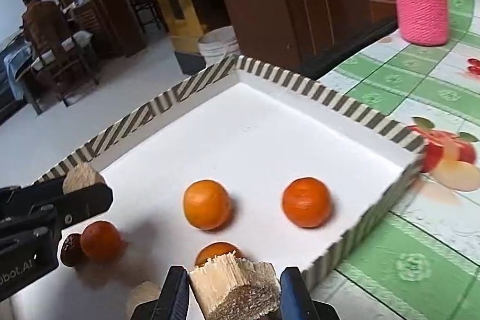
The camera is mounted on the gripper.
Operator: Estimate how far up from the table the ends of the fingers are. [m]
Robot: approx. 0.062 meters
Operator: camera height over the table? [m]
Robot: approx. 0.180 meters
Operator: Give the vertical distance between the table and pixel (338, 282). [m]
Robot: approx. 0.000 meters
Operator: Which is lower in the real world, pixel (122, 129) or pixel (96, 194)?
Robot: pixel (122, 129)
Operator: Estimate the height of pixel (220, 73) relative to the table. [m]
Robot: approx. 0.027 meters
